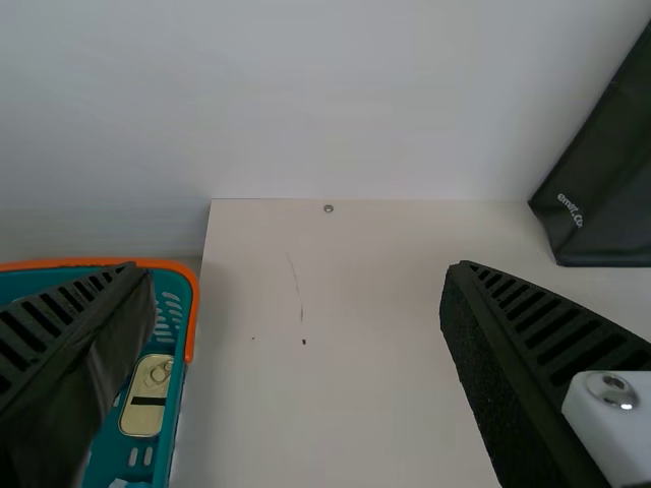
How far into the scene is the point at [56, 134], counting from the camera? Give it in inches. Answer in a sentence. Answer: In camera coordinates, the point at [56, 134] has a depth of 18.6 in.
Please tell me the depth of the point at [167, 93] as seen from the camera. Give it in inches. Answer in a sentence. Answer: The distance from the camera to the point at [167, 93] is 17.5 in.
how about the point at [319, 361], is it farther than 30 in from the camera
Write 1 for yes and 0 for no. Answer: 0
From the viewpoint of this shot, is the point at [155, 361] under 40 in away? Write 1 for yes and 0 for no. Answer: 1
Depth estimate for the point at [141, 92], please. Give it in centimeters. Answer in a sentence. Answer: The range from the camera to the point at [141, 92] is 44.0 cm.
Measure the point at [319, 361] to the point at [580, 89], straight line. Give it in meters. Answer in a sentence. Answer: The real-world distance between the point at [319, 361] and the point at [580, 89] is approximately 0.448 m.
